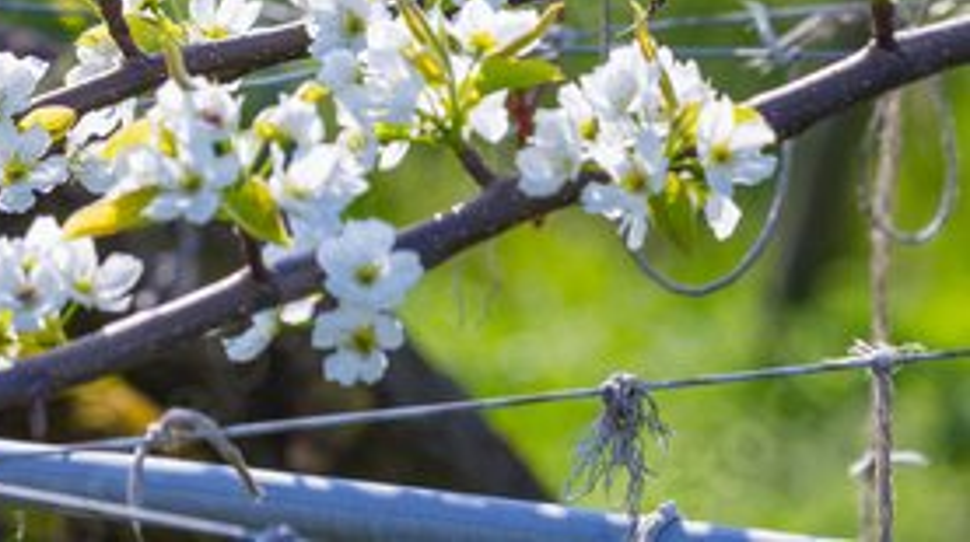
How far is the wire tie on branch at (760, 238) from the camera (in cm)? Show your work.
Endpoints: (633, 264), (795, 152)
Physical size ≈ 6.9 cm
Size in the image = √((795 − 633)² + (264 − 152)²) = 197 px
Focal length ≈ 9120 px
Distance = focal length × physical size / size in the image = 9120 × 6.9 / 197 = 319.4 cm
